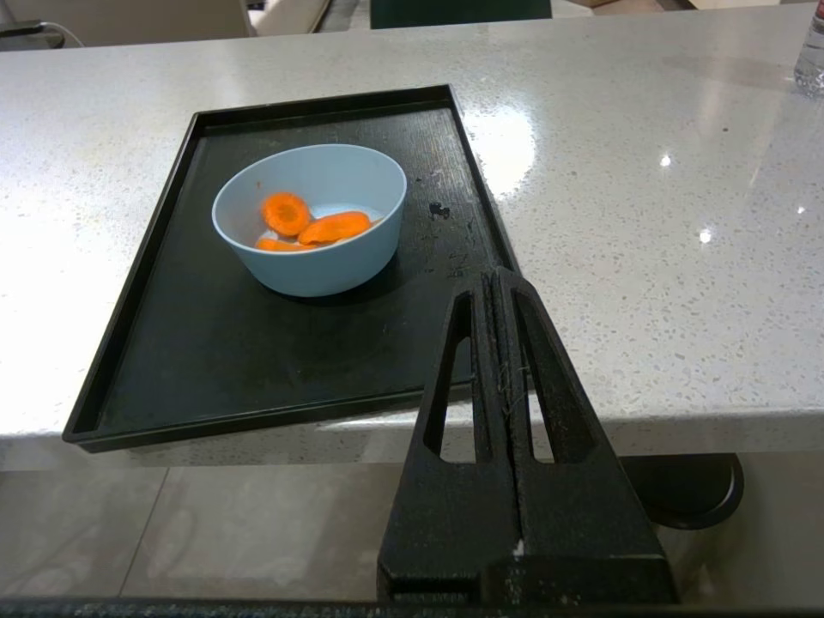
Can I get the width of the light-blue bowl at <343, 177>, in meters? Best guess: 0.109 m.
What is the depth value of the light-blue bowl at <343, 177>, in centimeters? Its depth is about 38.9 cm.
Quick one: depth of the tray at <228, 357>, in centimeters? I'd estimate 30.4 cm.
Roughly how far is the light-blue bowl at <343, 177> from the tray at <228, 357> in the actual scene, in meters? approx 0.154 m
